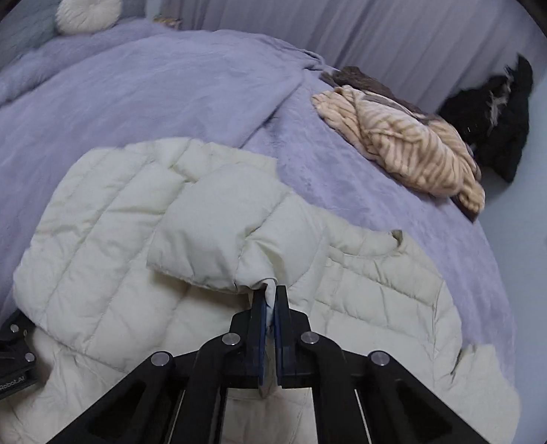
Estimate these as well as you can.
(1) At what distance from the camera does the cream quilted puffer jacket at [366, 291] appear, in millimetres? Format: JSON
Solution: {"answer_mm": 191}
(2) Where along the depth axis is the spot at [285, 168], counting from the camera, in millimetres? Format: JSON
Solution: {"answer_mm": 283}
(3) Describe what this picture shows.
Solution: A black gripper pinches a cream quilted garment spread on a greyish-purple cloth, with a bundled beige striped item and a dark item further back.
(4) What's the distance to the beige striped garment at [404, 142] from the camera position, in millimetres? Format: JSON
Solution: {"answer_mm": 375}
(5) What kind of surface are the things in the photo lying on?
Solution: They are lying on a surface covered with greyish-purple fabric.
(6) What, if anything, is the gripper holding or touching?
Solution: The gripper's black fingers are pinching a fold of cream-coloured quilted fabric.
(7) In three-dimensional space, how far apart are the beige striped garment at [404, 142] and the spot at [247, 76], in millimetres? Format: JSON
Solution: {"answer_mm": 360}
